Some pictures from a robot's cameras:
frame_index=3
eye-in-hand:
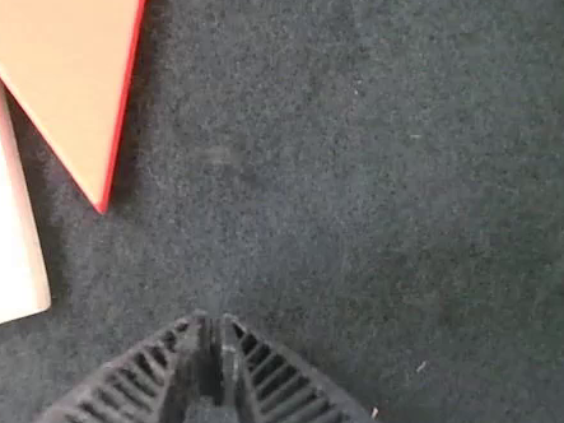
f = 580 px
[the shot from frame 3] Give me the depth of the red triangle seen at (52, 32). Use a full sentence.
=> Seen from the camera, the red triangle seen at (52, 32) lies at a depth of 15.0 cm.
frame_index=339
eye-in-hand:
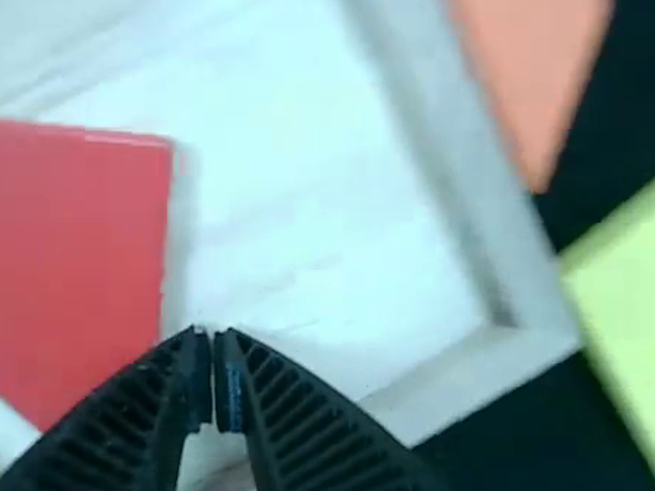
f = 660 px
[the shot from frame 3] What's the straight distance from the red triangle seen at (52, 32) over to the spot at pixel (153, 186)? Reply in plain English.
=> Straight-line distance, the red triangle seen at (52, 32) to the spot at pixel (153, 186): 4.7 cm.
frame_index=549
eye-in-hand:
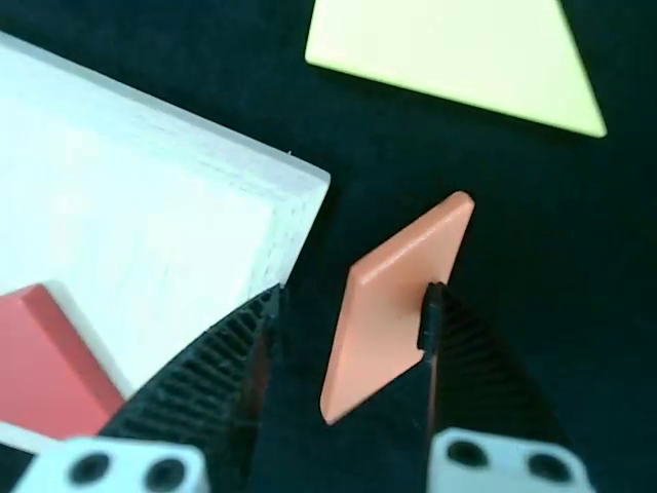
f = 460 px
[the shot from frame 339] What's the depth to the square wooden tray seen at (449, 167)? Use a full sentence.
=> Looking through the camera, the square wooden tray seen at (449, 167) is about 13.2 cm away.
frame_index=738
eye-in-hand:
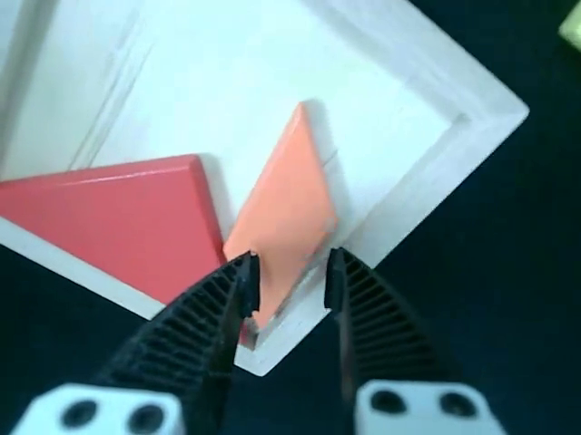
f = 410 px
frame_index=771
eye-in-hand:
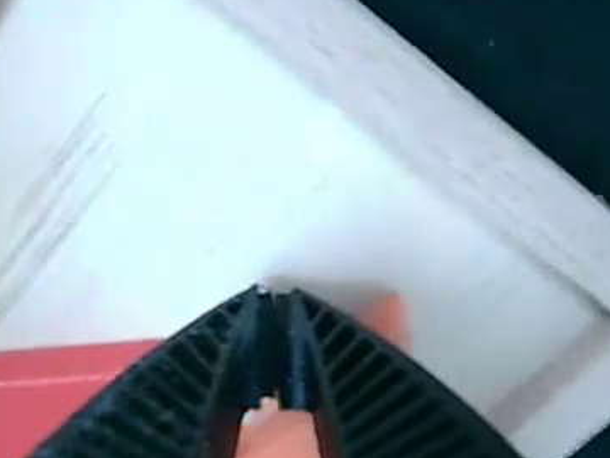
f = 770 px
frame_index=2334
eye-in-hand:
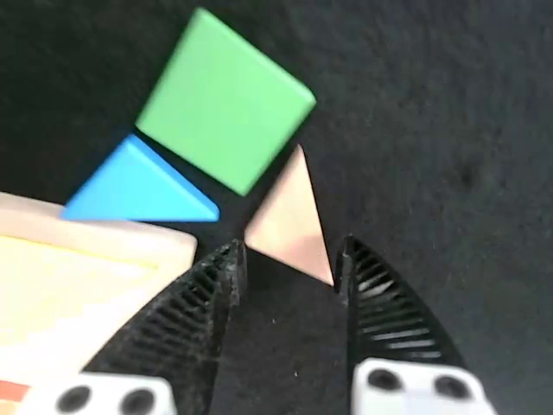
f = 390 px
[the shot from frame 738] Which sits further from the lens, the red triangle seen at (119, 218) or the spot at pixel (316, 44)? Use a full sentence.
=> Of the spot at pixel (316, 44) and the red triangle seen at (119, 218), the one with the larger depth is the red triangle seen at (119, 218).
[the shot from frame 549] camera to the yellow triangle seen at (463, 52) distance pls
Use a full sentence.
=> Relative to the camera, the yellow triangle seen at (463, 52) sits at a depth of 10.4 cm.
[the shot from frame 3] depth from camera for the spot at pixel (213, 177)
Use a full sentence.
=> In camera coordinates, the spot at pixel (213, 177) has a depth of 15.0 cm.
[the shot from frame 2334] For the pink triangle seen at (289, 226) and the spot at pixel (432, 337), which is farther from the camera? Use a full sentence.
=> Between the spot at pixel (432, 337) and the pink triangle seen at (289, 226), the one that lies farther from the camera is the pink triangle seen at (289, 226).
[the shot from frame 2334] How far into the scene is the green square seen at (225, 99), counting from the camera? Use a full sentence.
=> Relative to the camera, the green square seen at (225, 99) sits at a depth of 11.5 cm.
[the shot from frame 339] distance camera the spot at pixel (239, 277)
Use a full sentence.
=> The spot at pixel (239, 277) has a depth from the camera of 12.8 cm.
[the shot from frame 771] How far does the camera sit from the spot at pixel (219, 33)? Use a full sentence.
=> The depth of the spot at pixel (219, 33) is 11.5 cm.
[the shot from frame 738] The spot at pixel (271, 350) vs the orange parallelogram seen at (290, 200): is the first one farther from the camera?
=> Yes.
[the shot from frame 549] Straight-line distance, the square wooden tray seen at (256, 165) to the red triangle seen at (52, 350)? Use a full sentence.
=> The actual distance between the square wooden tray seen at (256, 165) and the red triangle seen at (52, 350) is close to 8.1 cm.
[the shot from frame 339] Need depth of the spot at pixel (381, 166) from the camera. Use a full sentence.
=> The range from the camera to the spot at pixel (381, 166) is 13.0 cm.
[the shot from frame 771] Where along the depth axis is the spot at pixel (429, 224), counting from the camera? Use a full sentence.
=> From where the picture was taken, the spot at pixel (429, 224) is about 12.7 cm away.
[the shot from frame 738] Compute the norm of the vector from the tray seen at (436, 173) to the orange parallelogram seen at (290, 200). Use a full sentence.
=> The distance of the tray seen at (436, 173) from the orange parallelogram seen at (290, 200) is about 4.5 cm.
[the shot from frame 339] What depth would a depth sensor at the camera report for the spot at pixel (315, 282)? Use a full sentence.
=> The image puts the spot at pixel (315, 282) at a depth of 13.3 cm.
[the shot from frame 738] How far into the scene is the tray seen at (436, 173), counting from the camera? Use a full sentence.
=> Relative to the camera, the tray seen at (436, 173) sits at a depth of 12.7 cm.
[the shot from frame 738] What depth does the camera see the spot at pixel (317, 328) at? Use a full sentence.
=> The spot at pixel (317, 328) has a depth from the camera of 15.9 cm.
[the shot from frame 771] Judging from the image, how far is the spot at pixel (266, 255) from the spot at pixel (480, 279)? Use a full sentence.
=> As the crow flies, the spot at pixel (266, 255) to the spot at pixel (480, 279) is 3.7 cm.
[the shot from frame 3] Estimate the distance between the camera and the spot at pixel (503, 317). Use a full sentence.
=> The range from the camera to the spot at pixel (503, 317) is 14.4 cm.
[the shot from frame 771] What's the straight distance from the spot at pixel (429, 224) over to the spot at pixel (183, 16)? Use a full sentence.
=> A straight line from the spot at pixel (429, 224) to the spot at pixel (183, 16) would be 5.1 cm long.
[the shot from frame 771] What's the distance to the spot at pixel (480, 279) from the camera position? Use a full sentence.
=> The camera is separated from the spot at pixel (480, 279) by 13.1 cm.
